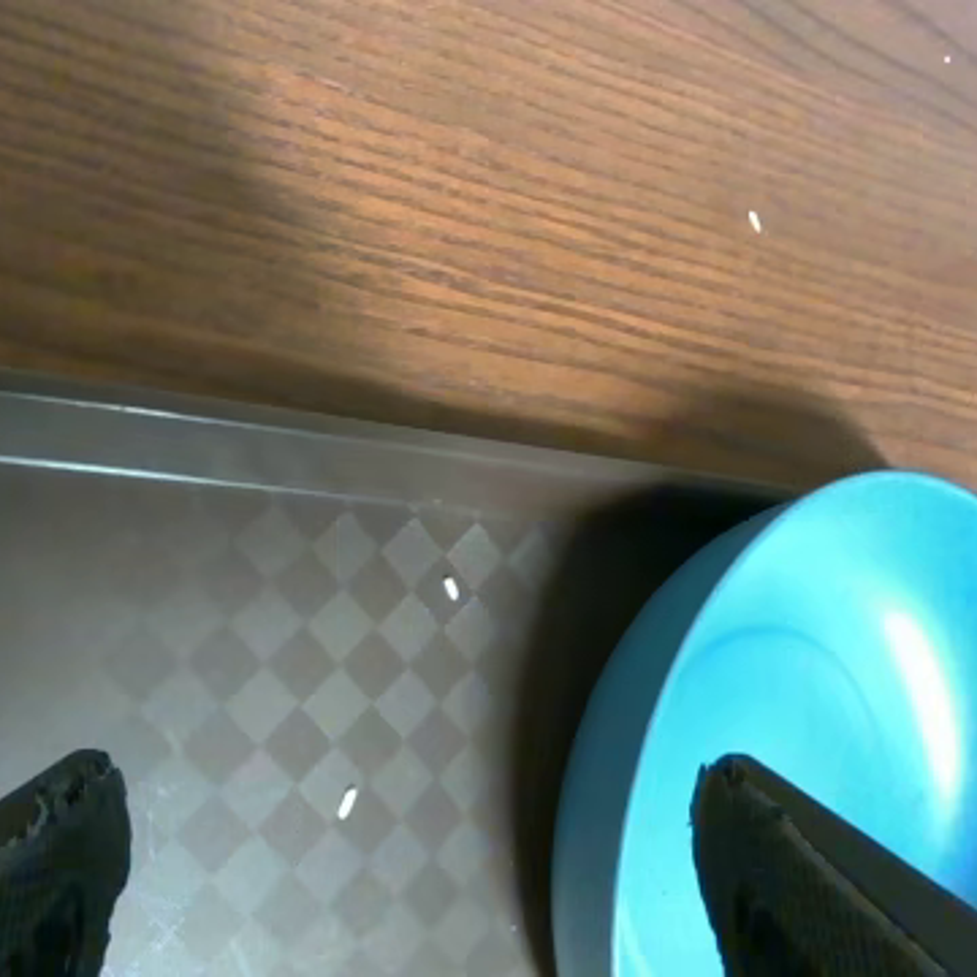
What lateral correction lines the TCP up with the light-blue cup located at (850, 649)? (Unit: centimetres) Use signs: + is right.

14.1

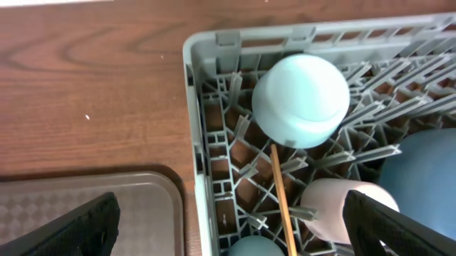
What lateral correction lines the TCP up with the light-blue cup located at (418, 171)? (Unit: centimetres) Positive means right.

20.0

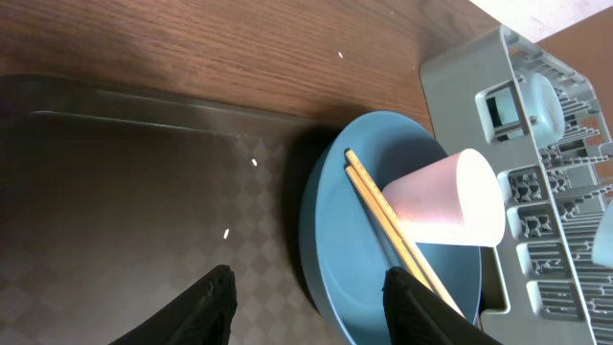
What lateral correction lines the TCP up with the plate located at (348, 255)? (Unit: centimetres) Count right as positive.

3.3

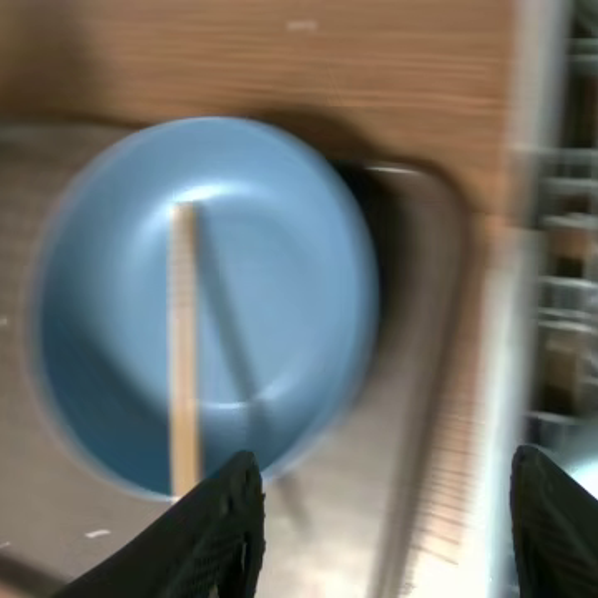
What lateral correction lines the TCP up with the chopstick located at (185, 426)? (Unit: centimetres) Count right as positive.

-11.4

